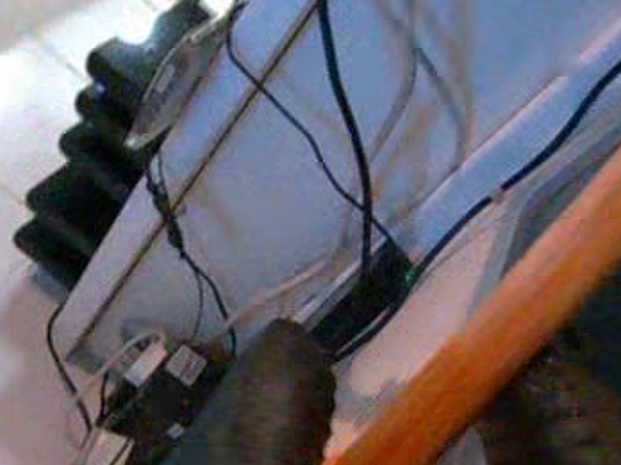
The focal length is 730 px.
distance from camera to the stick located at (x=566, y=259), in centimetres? The depth is 8.7 centimetres.
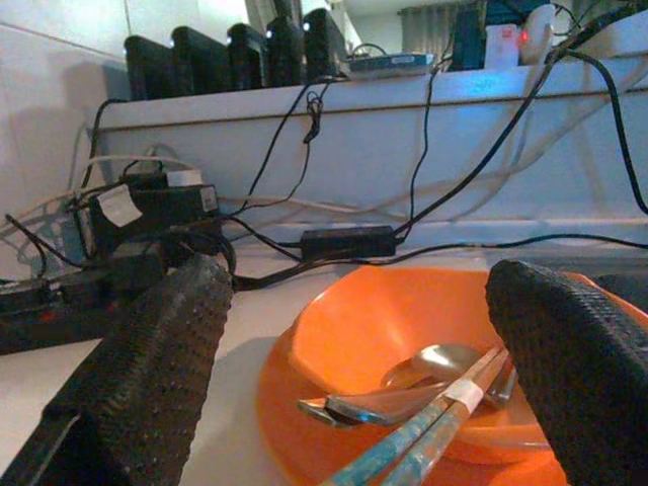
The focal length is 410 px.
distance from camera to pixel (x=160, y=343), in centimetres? The depth is 6.6 centimetres.
